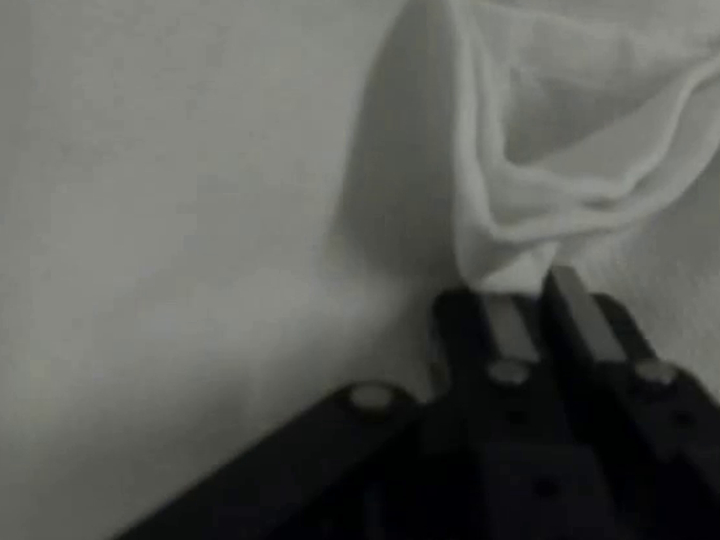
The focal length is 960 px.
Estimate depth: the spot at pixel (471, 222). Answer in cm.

15.1 centimetres.

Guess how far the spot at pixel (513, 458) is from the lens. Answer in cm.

10.5 centimetres.

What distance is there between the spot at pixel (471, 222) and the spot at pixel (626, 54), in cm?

4.0 centimetres.

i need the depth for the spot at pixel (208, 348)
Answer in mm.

154 millimetres.

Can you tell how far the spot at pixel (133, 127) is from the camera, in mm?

145 millimetres.

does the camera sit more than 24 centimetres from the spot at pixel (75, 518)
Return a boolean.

False

